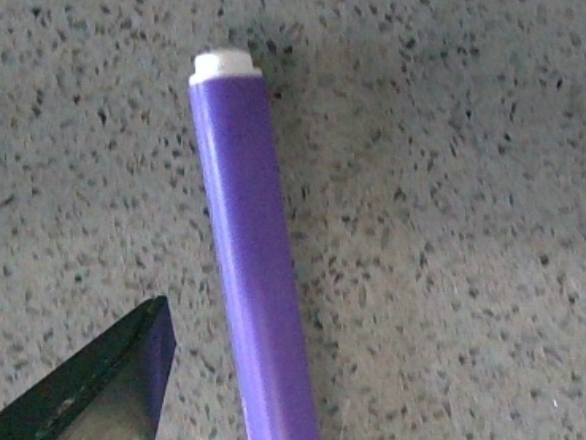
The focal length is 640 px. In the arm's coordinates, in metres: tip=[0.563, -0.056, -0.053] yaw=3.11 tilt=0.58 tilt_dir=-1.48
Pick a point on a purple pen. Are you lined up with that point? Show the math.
Purple pen: at (261, 324)
Spot straight below the gripper: (412, 296)
Offset right in the picture ≈ -0.032 m
Offset up in the picture ≈ -0.006 m
Picture right, in the arm's axes = (cos(yaw), sin(yaw)) = (cos(3.11), sin(3.11)) = (-1.000, 0.032)
Picture up, in the arm's axes = (-sin(yaw), cos(yaw)) = (-0.032, -1.000)
Move = offset right × picture right + offset up × picture up = -0.032 × (-1.000, 0.032) + (-0.006) × (-0.032, -1.000) = (0.032, 0.005) m
Target = tip + move = (0.563, -0.056) + (0.032, 0.005) = (0.595, -0.051) m
Length of the move = √(0.032² + 0.005²) = 0.032 m
Lined up (within 0.02 m)? 0.032 ≥ 0.02, so no
